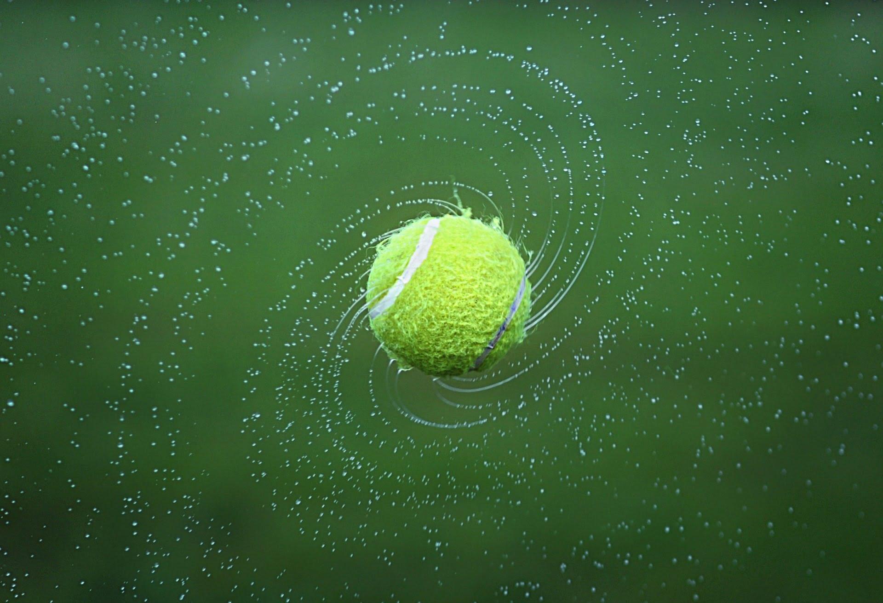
[request] What's the distance between pixel (437, 205) and the tennis ball near (449, 295)?
[reply] 8.0 centimeters
[request] Determine whether the tennis ball near (449, 295) or pixel (385, 189) is closer to the camera.
[reply] The tennis ball near (449, 295)
[request] How far into the scene is pixel (6, 87), counting from the camera?
[reply] 43.5 centimeters
[request] Tell me how far into the scene pixel (182, 335) sits, measured from the camera.
[reply] 45.6 centimeters
